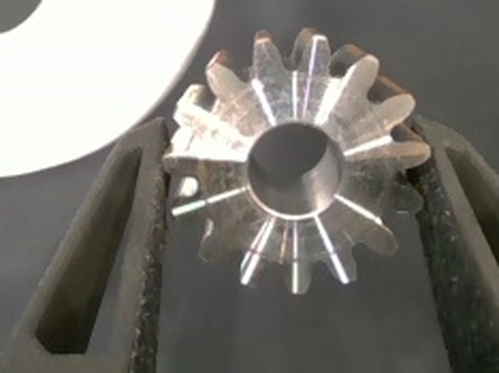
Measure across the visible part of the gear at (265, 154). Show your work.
Real span ≈ 3.7 cm
Edge pixels: (175, 136), (405, 182)
Span in pixels = √((405 − 175)² + (182 − 136)²) = 235 px
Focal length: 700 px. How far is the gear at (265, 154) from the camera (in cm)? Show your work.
Distance = focal length × real span / span in pixels = 700 × 3.7 / 235 = 11.0 cm
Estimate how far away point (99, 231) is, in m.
0.10
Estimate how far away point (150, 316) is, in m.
0.09
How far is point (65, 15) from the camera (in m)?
0.21
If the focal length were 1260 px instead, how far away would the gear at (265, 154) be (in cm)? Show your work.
Distance = focal length × real span / span in pixels = 1260 × 3.7 / 235 = 19.8 cm
